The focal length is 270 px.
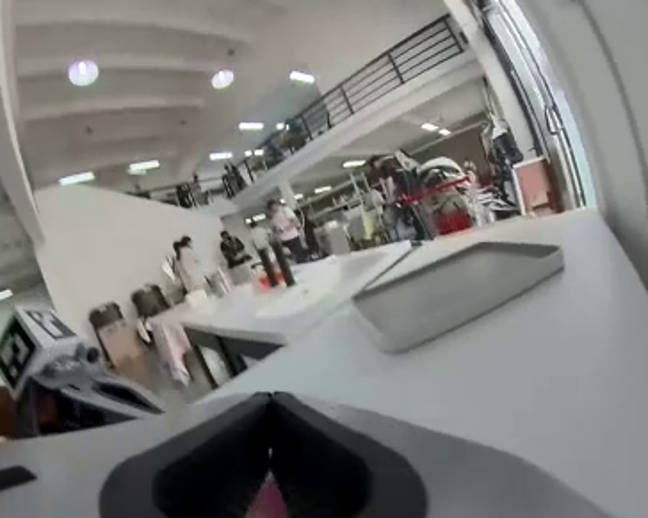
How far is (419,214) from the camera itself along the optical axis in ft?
6.753

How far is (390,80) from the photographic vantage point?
4733 mm

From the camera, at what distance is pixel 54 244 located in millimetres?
2897

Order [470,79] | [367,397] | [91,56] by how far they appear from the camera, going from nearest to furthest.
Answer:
1. [367,397]
2. [91,56]
3. [470,79]

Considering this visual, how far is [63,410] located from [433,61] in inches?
242.14

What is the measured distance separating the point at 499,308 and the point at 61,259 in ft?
16.501

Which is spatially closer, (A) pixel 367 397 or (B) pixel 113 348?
(A) pixel 367 397

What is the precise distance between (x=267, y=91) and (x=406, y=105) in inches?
120.47

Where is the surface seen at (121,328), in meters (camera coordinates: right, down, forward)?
(-3.169, 1.125, 3.413)

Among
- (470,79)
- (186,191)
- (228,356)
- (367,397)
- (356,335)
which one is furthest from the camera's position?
(186,191)

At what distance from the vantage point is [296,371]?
0.422 metres

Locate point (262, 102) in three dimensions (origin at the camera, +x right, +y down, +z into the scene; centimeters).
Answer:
(-132.4, -371.7, 568.0)

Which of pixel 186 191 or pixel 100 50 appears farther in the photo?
pixel 186 191

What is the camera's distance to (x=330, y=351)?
45.7 cm

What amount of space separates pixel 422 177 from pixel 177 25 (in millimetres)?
4878

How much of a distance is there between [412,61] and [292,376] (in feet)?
19.554

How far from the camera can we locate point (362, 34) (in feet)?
14.718

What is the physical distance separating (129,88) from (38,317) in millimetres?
6268

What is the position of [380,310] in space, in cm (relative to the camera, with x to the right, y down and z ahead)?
(10.9, 9.8, 51.6)

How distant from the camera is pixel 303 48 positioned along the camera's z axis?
4874mm

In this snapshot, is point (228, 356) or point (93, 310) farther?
point (93, 310)

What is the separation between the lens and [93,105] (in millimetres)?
3565

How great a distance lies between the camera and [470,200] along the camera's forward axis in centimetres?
185.0
